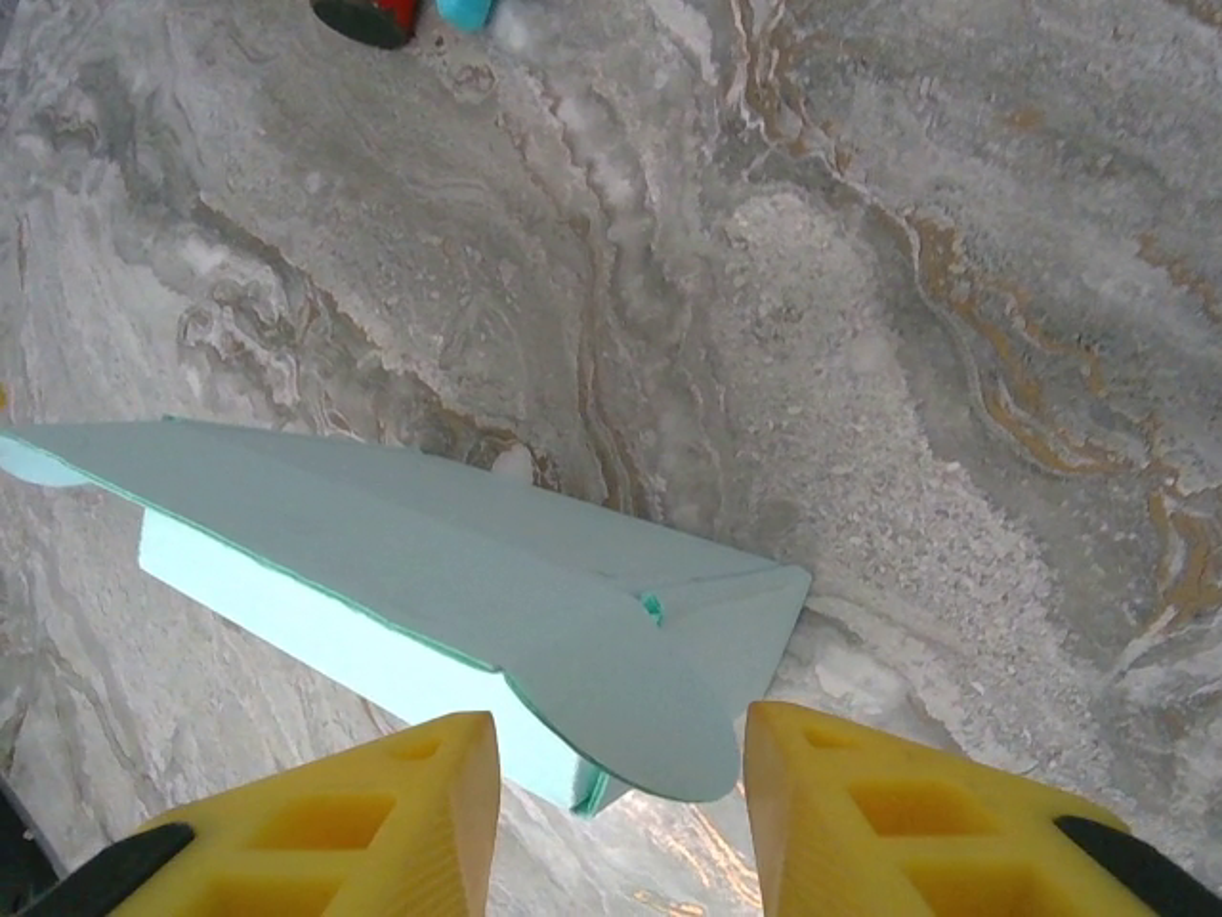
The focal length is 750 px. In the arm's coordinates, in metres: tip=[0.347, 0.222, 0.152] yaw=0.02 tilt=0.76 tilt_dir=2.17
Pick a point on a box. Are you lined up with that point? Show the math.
Box: at (478, 593)
Spot straight below the gripper: (671, 722)
Offset right in the picture ≈ -0.034 m
Offset up in the picture ≈ 0.019 m
Picture right, in the arm's axes = (cos(yaw), sin(yaw)) = (cos(0.02), sin(0.02)) = (1.000, 0.020)
Picture up, in the arm's axes = (-sin(yaw), cos(yaw)) = (-0.020, 1.000)
Move = offset right · picture right + offset up · picture up = -0.034 · (1.000, 0.020) + 0.019 · (-0.020, 1.000) = (-0.034, 0.018) m
New position = tip + move = (0.347, 0.222) + (-0.034, 0.018) = (0.313, 0.240) m
Distance to move = √((-0.034)² + 0.018²) = 0.038 m
Lined up (within 0.02 m)? 0.038 ≥ 0.02, so no
